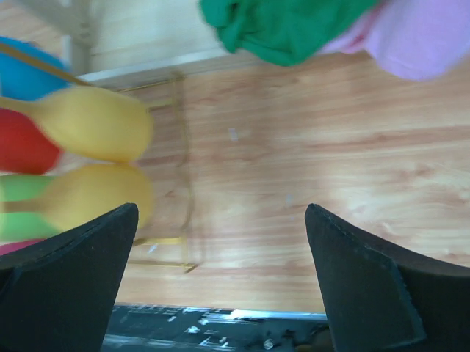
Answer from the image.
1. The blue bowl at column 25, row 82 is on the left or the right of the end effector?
Left!
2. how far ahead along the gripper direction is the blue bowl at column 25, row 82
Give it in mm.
Approx. 210 millimetres.
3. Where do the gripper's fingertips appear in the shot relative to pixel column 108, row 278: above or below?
In the shot, the gripper's fingertips are above pixel column 108, row 278.
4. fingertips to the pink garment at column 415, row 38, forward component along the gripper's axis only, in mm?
149 millimetres.
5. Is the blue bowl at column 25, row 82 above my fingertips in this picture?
Yes.
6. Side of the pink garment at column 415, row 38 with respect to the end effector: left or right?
I'd say right.
